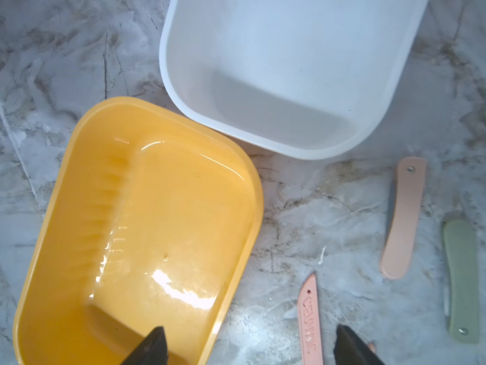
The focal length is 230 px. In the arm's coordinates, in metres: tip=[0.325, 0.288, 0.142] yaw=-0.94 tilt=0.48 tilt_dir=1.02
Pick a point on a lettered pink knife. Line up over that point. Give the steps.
Lettered pink knife: pixel (311, 324)
Spot straight below the gripper: (280, 259)
Offset right in the image ≈ 0.030 m
Offset up in the image ≈ -0.054 m
Image right, in the arm's axes = (cos(yaw), sin(yaw)) = (cos(-0.94), sin(-0.94)) = (0.590, -0.808)
Image up, in the arm's axes = (-sin(yaw), cos(yaw)) = (0.808, 0.590)
Move = offset right × image right + offset up × image up = 0.030 × (0.590, -0.808) + (-0.054) × (0.808, 0.590) = (-0.026, -0.056) m
New position = tip + move = (0.325, 0.288) + (-0.026, -0.056) = (0.299, 0.232) m
Length of the move = √((-0.026)² + (-0.056)²) = 0.062 m
Lined up to begin with (within 0.02 m)? 0.062 ≥ 0.02, so no
